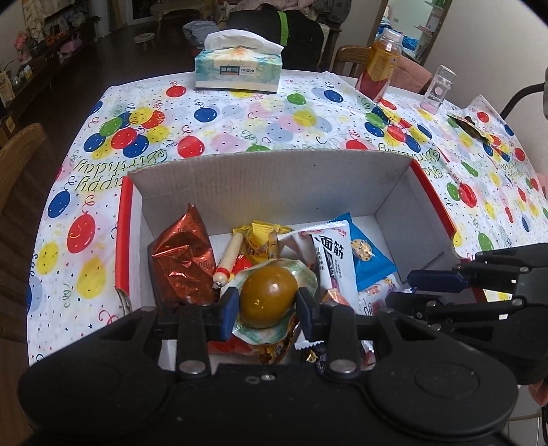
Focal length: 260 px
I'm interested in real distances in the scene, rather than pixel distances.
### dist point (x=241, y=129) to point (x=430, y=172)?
Approximately 34.5 cm

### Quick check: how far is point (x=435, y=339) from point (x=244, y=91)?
Approximately 48.4 cm

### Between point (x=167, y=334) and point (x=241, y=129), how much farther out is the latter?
Approximately 27.9 cm

